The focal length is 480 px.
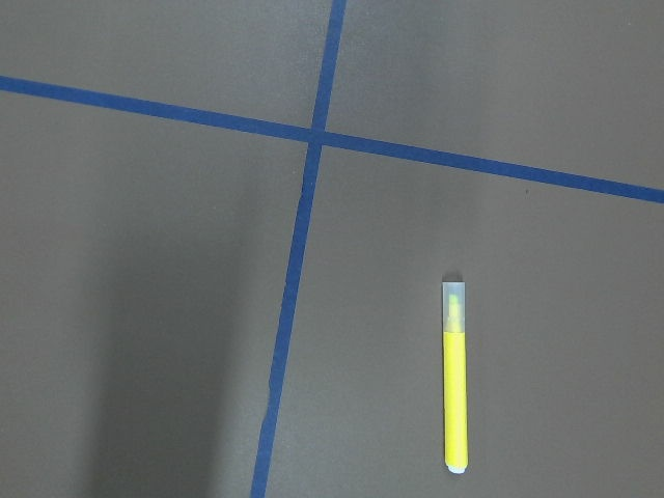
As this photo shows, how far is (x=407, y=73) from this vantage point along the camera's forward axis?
1.164 feet

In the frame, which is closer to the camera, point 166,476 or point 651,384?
point 166,476

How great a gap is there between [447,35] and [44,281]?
1.119 ft

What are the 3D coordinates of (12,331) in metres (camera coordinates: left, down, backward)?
(0.221, 0.058, -0.331)

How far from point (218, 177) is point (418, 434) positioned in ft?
0.771

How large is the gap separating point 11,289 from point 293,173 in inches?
8.33

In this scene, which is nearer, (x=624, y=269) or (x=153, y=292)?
(x=153, y=292)

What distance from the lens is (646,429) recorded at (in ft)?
1.174

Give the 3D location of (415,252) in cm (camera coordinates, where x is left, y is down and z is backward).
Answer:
(-6.1, 0.4, -35.1)

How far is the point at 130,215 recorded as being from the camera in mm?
338

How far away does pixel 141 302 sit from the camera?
0.337 meters

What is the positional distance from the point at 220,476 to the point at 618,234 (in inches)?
13.48

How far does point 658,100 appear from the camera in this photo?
14.43 inches

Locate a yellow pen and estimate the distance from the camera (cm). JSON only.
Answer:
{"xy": [454, 378], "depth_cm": 34.5}

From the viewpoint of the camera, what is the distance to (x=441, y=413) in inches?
13.73

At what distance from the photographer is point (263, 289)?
34.3 cm

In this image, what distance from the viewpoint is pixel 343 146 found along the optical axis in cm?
34.9
